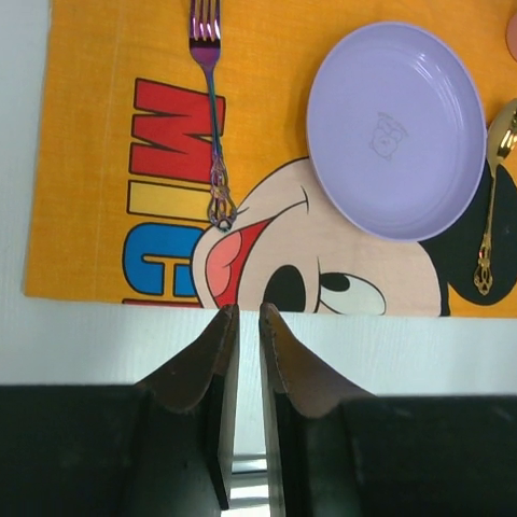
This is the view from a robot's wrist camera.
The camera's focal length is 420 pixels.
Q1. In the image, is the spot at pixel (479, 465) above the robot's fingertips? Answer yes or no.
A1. No.

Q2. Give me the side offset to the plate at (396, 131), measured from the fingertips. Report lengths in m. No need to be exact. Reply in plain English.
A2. With respect to the gripper tips, the lateral displacement of the plate at (396, 131) is 0.14 metres to the right.

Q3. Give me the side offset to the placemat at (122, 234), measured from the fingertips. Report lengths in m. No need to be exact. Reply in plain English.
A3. With respect to the gripper tips, the lateral displacement of the placemat at (122, 234) is 0.10 metres to the left.

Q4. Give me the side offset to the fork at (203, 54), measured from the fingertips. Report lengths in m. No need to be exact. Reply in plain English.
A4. With respect to the gripper tips, the lateral displacement of the fork at (203, 54) is 0.04 metres to the left.

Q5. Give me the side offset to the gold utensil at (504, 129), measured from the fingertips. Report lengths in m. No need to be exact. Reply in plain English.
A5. With respect to the gripper tips, the lateral displacement of the gold utensil at (504, 129) is 0.26 metres to the right.

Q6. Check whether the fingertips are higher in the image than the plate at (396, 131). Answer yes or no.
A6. No.

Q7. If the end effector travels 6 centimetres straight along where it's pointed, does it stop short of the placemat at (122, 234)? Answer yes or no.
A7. yes

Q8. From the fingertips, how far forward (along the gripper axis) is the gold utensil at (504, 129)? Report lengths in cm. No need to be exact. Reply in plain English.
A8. Ignoring sideways offset, the gold utensil at (504, 129) is ahead of the fingertips along the tool axis by 30 centimetres.

